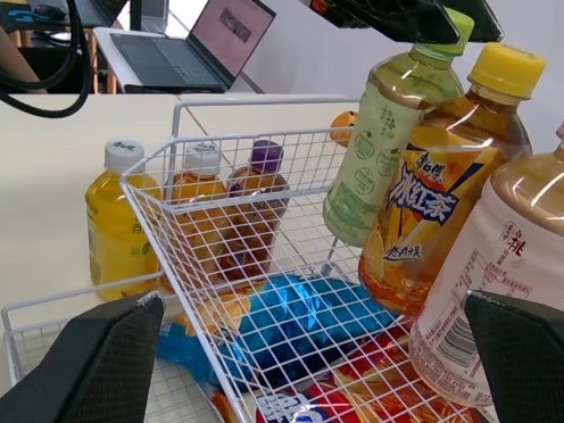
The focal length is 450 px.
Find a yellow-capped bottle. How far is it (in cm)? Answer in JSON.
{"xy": [466, 137], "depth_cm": 21.2}
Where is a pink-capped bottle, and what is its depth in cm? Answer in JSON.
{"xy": [557, 215], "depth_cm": 17.3}
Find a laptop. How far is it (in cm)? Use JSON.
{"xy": [206, 61], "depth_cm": 121.1}
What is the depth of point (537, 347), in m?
0.075
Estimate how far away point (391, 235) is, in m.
0.258
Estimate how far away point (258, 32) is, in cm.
108.5
